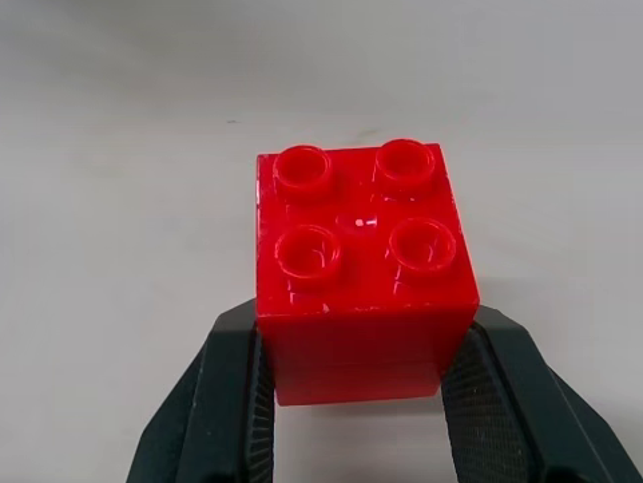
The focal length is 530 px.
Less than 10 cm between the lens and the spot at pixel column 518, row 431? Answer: Yes
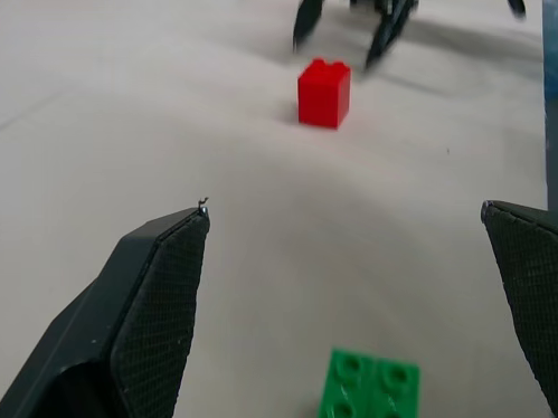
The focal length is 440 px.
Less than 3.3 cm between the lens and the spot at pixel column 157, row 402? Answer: No
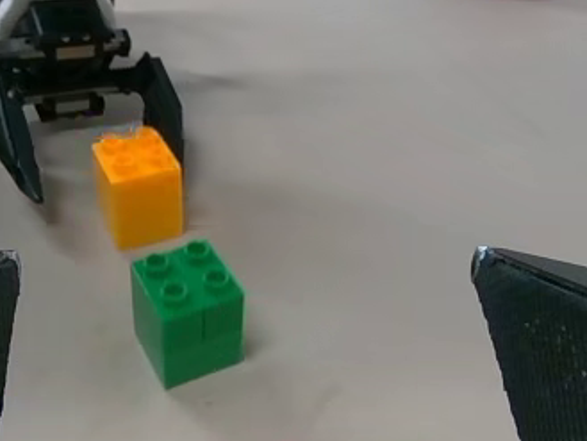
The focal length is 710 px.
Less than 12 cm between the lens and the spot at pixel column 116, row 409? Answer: No
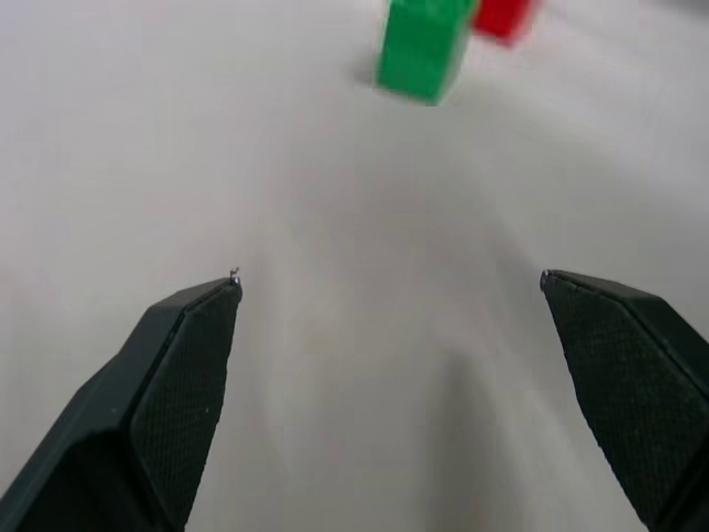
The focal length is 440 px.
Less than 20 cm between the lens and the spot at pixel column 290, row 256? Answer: Yes
